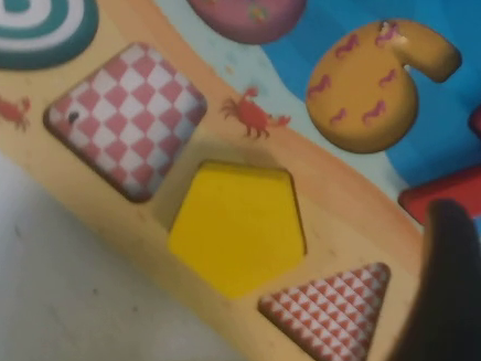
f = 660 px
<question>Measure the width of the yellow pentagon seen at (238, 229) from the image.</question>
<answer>3.4 cm</answer>
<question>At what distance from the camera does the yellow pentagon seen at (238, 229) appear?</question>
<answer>17.3 cm</answer>
